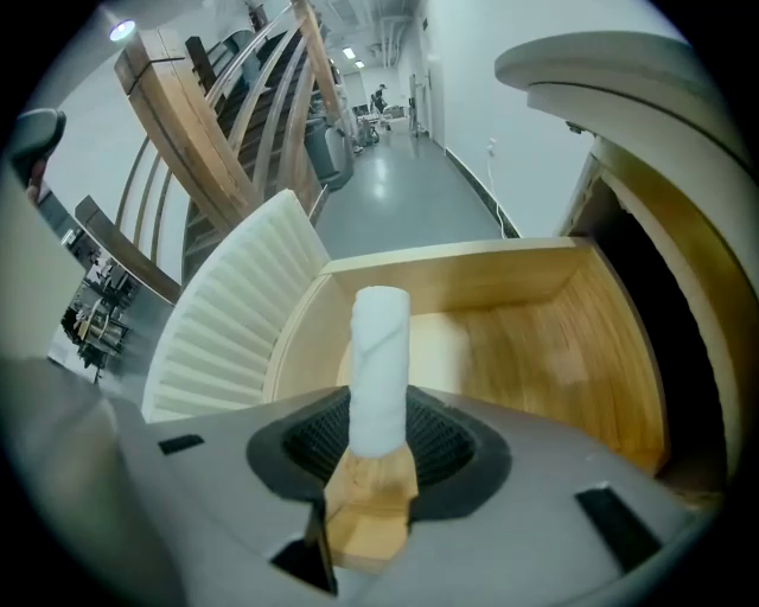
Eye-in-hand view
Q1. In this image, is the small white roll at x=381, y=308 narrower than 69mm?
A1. Yes.

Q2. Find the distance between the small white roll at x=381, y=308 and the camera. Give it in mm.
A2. 105mm.

